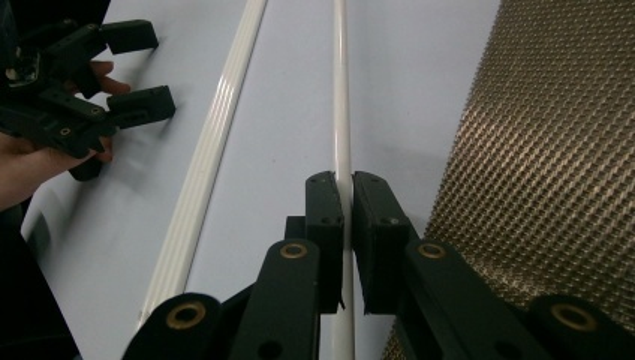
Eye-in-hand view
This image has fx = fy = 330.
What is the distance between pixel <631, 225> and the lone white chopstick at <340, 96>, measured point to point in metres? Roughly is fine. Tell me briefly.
Around 0.10 m.
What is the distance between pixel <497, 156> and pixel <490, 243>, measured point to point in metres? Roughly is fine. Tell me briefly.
Around 0.03 m.
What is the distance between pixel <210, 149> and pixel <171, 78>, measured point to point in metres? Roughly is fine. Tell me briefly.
Around 0.10 m.
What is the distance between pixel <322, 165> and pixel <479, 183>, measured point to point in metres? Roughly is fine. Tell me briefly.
Around 0.06 m.
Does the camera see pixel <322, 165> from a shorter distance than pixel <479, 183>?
no
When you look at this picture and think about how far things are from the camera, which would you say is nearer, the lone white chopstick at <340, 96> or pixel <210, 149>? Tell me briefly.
Looks like the lone white chopstick at <340, 96>.
